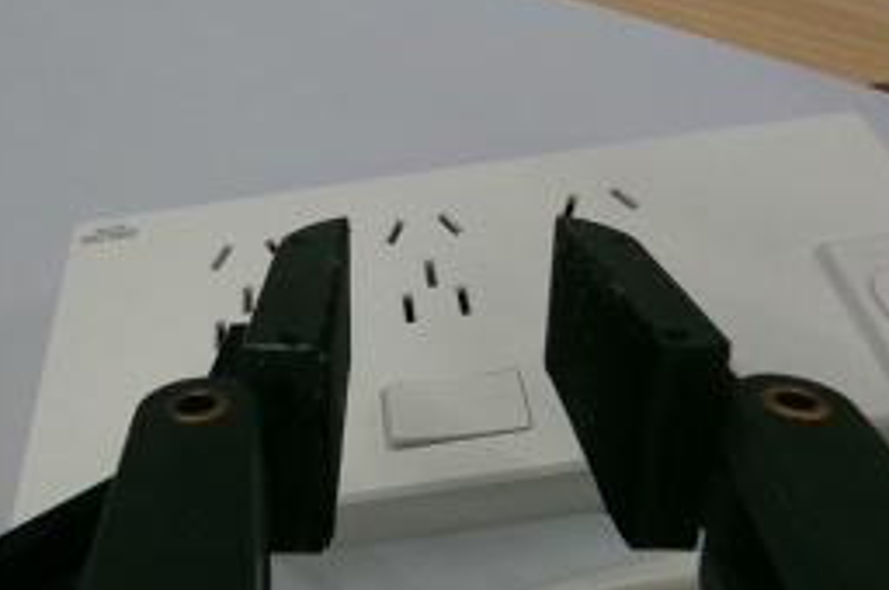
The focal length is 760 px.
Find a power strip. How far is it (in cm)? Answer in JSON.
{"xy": [779, 213], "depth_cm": 18.0}
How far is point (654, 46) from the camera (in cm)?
26.3
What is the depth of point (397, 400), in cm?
15.8
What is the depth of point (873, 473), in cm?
6.0
